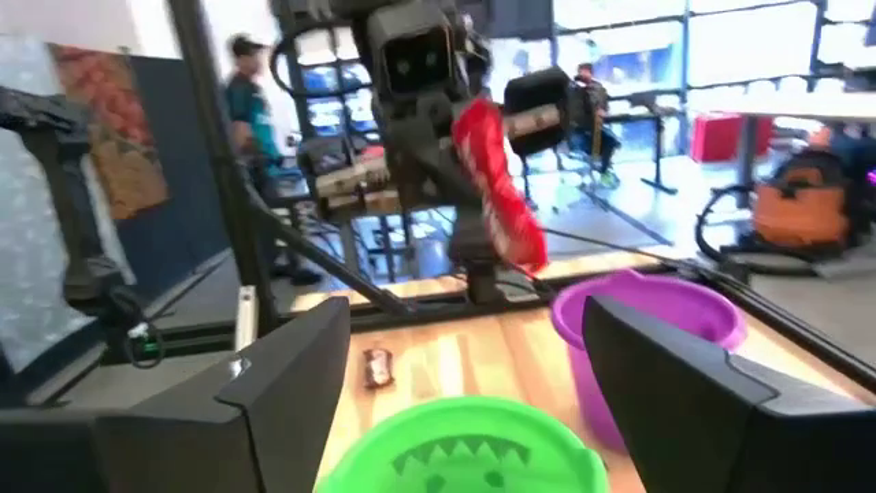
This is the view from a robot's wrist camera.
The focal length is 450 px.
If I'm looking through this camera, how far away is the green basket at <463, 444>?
33.3 centimetres
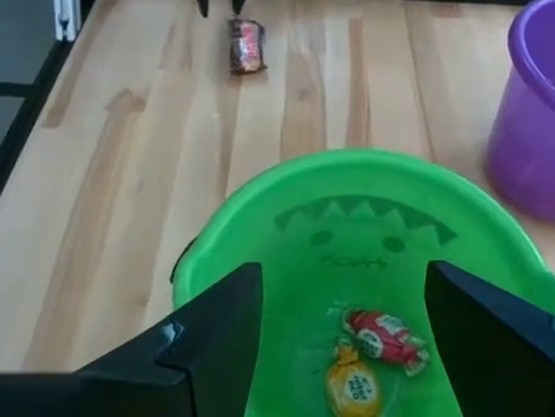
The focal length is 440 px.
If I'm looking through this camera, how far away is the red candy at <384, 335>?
28.6 centimetres
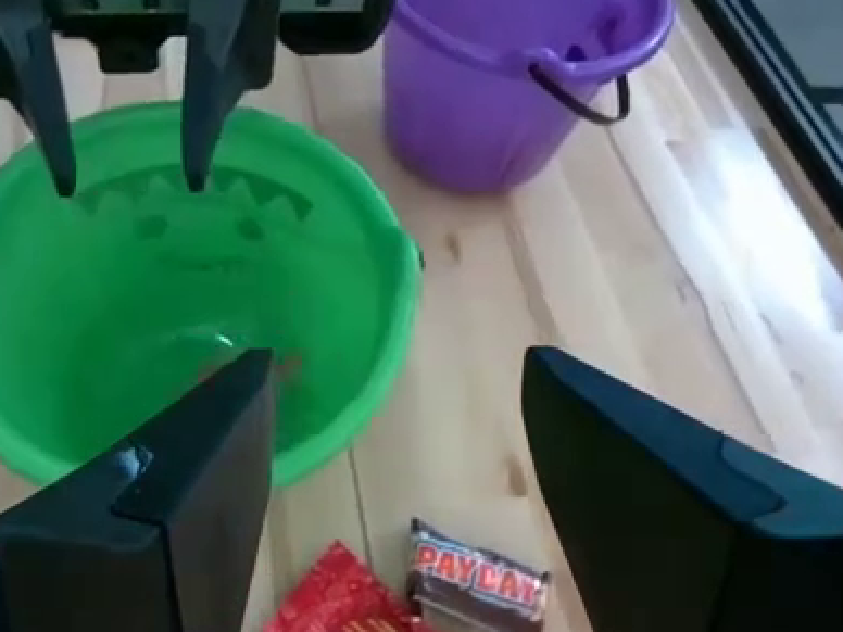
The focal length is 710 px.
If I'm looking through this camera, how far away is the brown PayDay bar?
31.0 centimetres
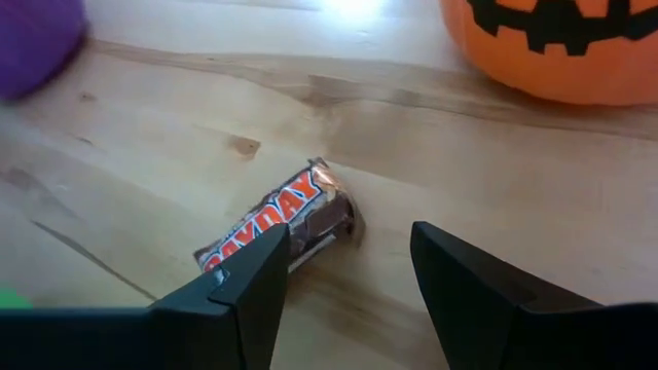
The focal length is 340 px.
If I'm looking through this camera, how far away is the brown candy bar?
12.4 centimetres
